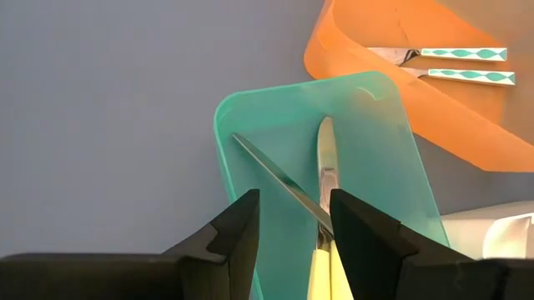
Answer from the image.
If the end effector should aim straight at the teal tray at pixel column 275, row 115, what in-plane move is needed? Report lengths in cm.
Left 0.6 centimeters and up 1.2 centimeters
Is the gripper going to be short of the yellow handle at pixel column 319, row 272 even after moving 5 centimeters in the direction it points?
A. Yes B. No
B
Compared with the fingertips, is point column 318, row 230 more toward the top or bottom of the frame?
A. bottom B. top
A
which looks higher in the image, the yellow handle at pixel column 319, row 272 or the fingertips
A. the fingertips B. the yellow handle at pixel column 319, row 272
A
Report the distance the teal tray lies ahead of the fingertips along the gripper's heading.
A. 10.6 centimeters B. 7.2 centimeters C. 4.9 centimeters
A
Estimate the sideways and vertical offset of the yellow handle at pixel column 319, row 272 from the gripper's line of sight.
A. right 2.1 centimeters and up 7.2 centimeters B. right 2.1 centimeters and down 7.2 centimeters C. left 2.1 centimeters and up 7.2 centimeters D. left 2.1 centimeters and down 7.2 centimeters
B
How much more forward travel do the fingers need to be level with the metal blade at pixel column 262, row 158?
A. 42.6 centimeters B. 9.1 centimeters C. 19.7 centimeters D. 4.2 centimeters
B
